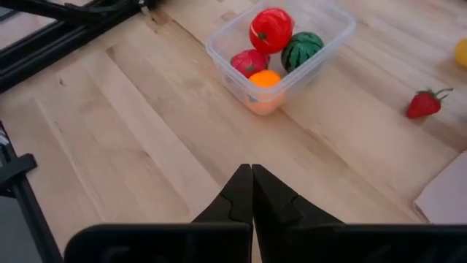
camera-to-dark red fruit distance: 326 millimetres
the red tomato width: 60 millimetres
the green melon seen at (302,50) to the orange seen at (264,77) dist: 65 millimetres
